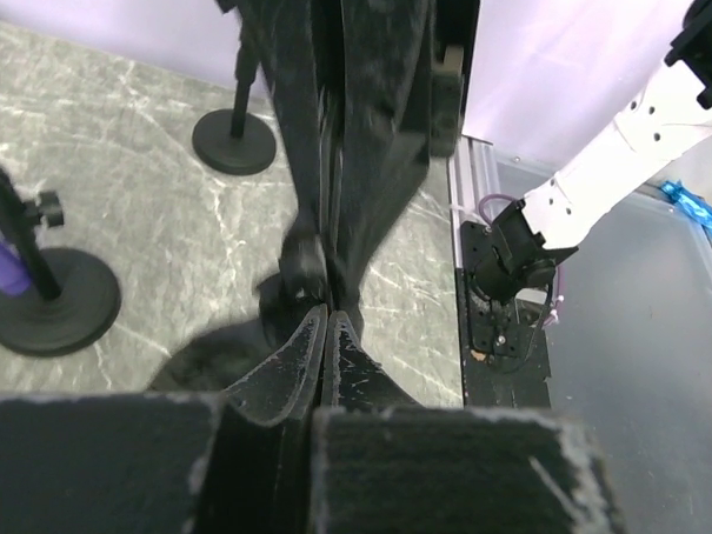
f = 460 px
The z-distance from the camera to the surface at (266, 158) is 61.0 centimetres.
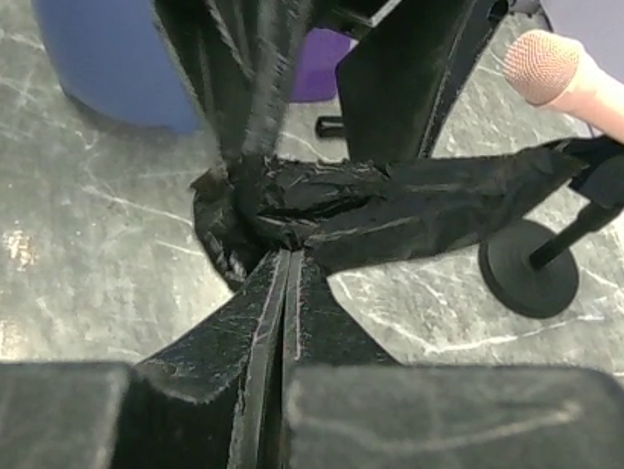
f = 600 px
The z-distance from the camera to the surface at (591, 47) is 78.5 centimetres.
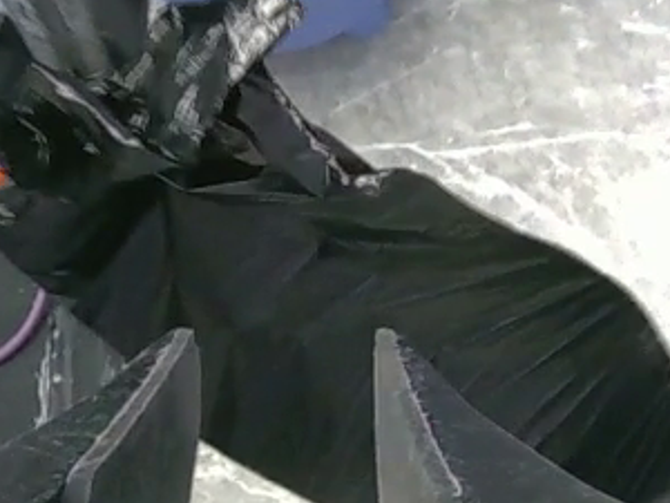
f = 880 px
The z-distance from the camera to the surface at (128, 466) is 9.7 centimetres.
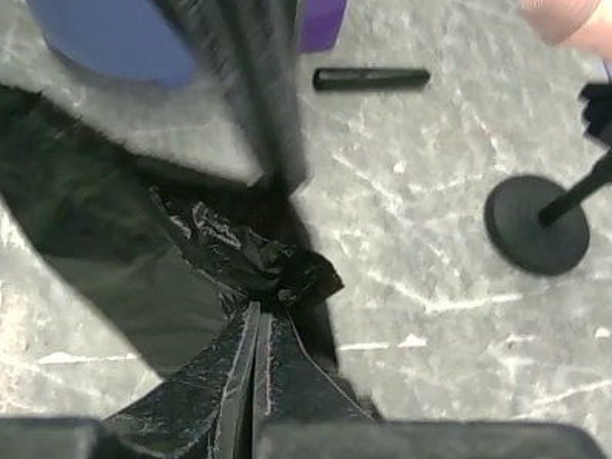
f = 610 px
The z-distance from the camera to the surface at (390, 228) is 58.9 centimetres.
